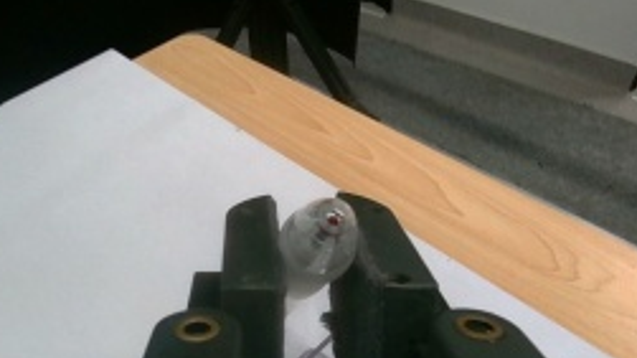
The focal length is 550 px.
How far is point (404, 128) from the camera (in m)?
1.463
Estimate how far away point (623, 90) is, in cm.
146.9
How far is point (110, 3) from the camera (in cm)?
112.0
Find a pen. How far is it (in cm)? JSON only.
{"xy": [315, 245], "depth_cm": 8.6}
